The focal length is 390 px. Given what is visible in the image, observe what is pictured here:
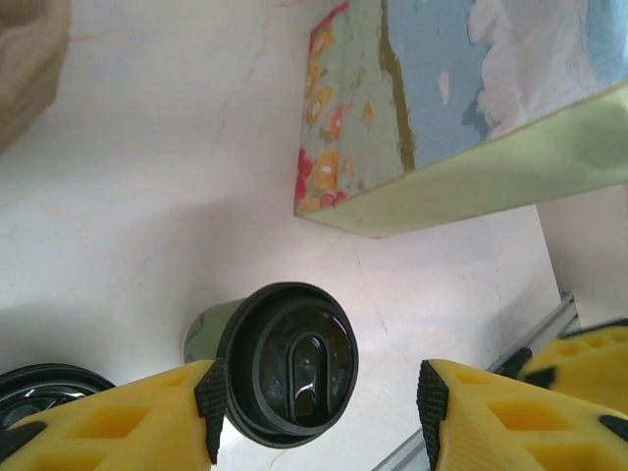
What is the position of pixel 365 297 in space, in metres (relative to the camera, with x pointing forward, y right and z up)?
(0.397, 0.052, -0.065)

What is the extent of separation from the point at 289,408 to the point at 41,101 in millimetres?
205

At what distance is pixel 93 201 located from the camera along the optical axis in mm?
262

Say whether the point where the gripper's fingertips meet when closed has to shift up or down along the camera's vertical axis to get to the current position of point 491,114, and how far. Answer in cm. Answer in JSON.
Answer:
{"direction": "up", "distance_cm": 9.9}

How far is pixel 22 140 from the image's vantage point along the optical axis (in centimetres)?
24.3

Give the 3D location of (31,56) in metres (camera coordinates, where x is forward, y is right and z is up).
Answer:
(0.162, -0.120, 0.076)

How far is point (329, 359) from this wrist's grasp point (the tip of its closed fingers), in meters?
0.124

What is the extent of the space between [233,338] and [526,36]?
21.3cm

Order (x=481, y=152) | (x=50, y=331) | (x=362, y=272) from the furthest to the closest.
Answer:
(x=362, y=272) > (x=50, y=331) > (x=481, y=152)

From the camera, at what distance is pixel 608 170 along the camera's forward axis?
0.723 feet

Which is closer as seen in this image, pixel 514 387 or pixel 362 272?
pixel 514 387

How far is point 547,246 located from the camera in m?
0.727

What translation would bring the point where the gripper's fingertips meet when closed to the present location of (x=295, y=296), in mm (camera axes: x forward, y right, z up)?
(116, -12, 1)

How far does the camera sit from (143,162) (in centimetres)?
28.6

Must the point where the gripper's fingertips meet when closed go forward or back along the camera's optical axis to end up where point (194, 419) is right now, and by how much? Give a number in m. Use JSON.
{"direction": "back", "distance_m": 0.020}

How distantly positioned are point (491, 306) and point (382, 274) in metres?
0.218

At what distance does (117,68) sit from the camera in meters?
0.284

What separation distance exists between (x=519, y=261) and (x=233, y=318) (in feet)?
1.776

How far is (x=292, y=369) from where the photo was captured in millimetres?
199

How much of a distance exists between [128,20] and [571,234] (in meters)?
0.743

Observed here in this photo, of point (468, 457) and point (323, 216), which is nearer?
point (468, 457)

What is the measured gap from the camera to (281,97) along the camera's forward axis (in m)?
0.372

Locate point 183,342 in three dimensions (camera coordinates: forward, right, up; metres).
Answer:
(0.283, -0.097, -0.079)

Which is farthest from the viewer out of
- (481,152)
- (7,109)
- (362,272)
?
(362,272)

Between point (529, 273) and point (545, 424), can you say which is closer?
point (545, 424)

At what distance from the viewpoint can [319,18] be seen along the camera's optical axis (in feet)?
1.378

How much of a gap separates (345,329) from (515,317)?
0.453 metres
